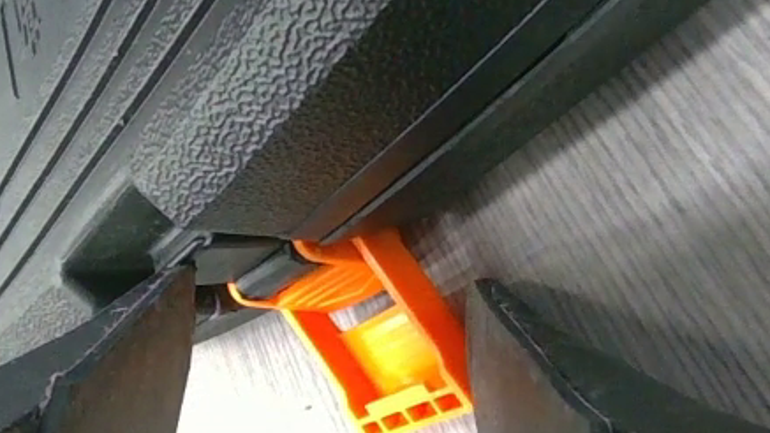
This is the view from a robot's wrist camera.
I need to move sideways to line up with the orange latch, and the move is 1.5 centimeters right.
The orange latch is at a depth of 16.3 centimeters.
